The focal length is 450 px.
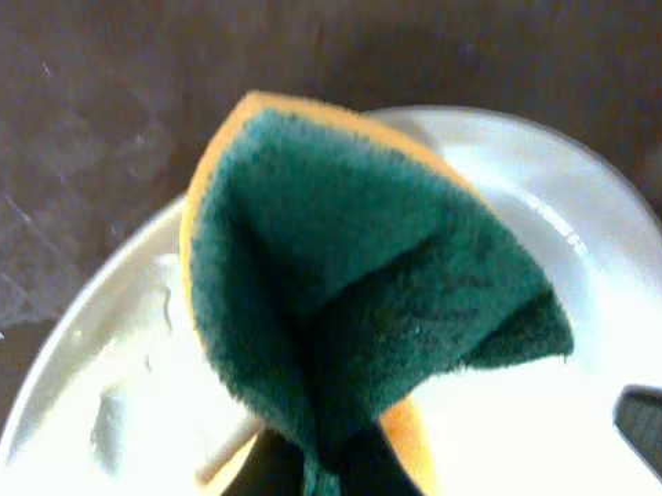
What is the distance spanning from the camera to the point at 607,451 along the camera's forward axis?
0.17 metres

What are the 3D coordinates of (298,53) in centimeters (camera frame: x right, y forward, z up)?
(-0.8, 11.1, 4.9)

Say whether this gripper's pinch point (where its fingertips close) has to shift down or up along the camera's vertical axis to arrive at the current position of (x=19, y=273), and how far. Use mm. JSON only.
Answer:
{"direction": "up", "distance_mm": 28}

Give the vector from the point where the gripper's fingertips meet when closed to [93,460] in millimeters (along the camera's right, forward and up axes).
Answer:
(-63, 24, -24)

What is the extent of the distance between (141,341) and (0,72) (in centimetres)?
6.9

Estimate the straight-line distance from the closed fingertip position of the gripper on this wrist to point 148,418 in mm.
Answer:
56

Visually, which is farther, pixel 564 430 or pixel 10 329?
pixel 564 430

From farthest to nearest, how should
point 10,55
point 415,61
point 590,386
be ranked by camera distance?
point 590,386, point 415,61, point 10,55

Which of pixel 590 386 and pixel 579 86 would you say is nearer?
pixel 579 86

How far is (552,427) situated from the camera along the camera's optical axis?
0.527 feet

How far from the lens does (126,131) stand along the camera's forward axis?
0.10 meters

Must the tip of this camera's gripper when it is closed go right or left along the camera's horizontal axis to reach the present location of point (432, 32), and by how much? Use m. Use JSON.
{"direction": "right", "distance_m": 0.029}

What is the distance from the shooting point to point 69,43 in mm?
98

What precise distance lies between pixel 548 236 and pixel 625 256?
0.03 meters

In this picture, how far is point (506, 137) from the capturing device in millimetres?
126

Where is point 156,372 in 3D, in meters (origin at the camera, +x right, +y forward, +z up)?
(-0.047, 0.119, -0.033)

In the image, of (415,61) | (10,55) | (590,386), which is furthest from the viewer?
(590,386)

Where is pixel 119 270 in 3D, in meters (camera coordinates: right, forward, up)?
(-0.052, 0.110, -0.006)

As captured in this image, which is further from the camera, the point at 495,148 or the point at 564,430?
the point at 564,430

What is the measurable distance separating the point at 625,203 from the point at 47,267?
0.546ft

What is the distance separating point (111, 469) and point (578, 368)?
152 millimetres

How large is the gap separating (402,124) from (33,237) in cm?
9.5

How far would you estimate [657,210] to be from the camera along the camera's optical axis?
0.494 ft

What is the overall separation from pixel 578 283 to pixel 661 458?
0.06m

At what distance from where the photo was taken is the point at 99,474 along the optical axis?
0.396ft

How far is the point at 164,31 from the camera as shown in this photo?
102 mm

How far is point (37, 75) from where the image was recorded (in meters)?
0.10
